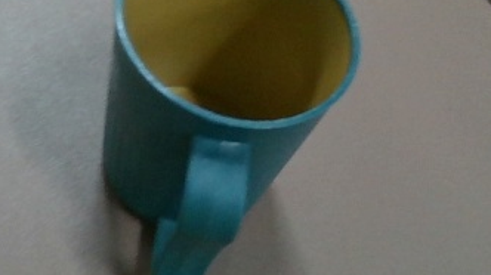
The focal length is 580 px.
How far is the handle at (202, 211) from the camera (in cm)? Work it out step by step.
Real size ~ 1.8 cm
Edges: (182, 203), (239, 227)
Size in the image = sqrt((239 - 182)**2 + (227 - 203)**2) = 62 px
Distance from the camera = focal length * real size / size in the image = 580 * 1.8 / 62 = 16.8 cm
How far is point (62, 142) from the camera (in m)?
0.26
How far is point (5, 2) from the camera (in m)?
0.29
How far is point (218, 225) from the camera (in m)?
0.16
